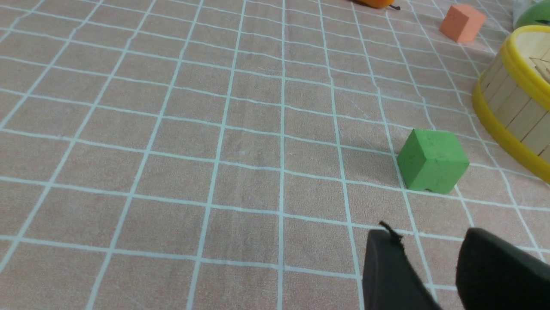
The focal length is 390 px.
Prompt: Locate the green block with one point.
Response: <431, 160>

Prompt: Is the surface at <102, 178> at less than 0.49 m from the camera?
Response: yes

